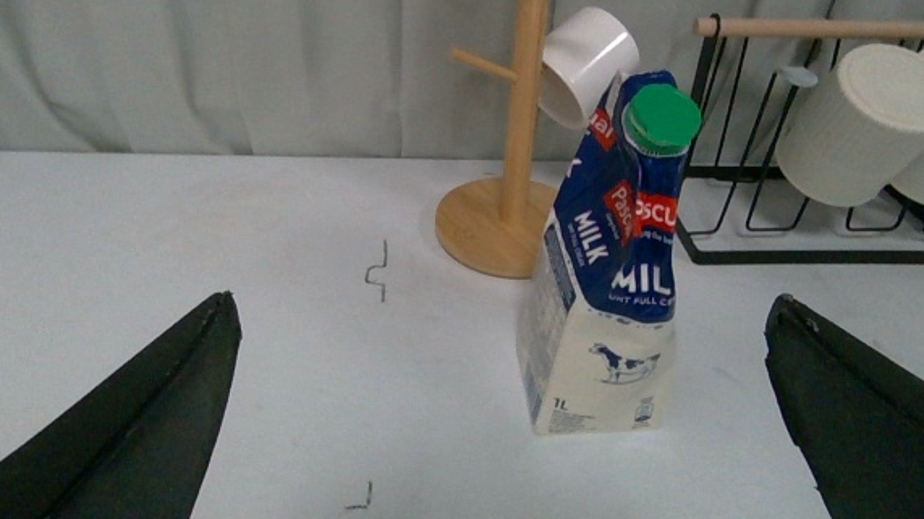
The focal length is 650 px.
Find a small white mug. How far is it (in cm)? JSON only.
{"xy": [876, 112], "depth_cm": 40.8}
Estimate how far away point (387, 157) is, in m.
0.637
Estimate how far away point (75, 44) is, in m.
0.560
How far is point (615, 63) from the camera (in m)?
0.470
